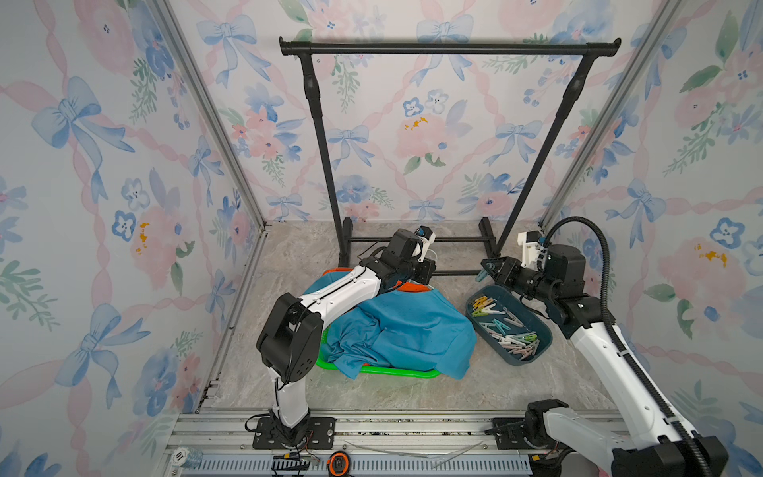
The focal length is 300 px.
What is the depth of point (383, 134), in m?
0.98
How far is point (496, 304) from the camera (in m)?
0.99
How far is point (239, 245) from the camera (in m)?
1.12
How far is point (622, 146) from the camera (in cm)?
87.2
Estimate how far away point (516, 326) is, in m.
0.94
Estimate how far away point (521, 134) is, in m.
0.98
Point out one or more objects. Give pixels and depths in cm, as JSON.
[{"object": "black clothes rack", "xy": [491, 250], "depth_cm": 110.8}]
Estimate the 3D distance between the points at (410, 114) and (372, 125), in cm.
12.4
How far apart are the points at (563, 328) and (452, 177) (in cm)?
71.1
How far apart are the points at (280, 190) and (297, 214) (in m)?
0.13
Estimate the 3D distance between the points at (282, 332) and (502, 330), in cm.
69.4
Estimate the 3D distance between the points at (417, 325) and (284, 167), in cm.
73.0
